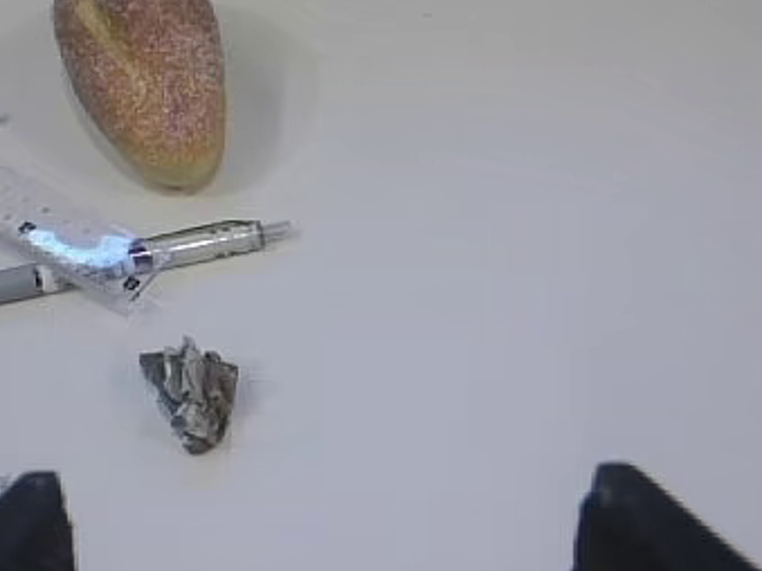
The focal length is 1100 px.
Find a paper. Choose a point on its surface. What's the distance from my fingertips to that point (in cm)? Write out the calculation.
Where the fingertips would meet: pixel (317, 498), depth ≈ 12.1 cm
Paper: pixel (194, 394), depth ≈ 36.0 cm
Forward = object depth - fingertip depth = 36.0 - 12.1 = 23.9 cm
Right of the fingertips ≈ -4.2 cm
Down from the fingertips ≈ 1.6 cm
Distance = √(forward² + right² + down²) = √(23.9² + (-4.2)² + 1.6²) = 24.3 cm
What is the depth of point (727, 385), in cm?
37.8
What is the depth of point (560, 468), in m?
0.36
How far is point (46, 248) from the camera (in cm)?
40.7
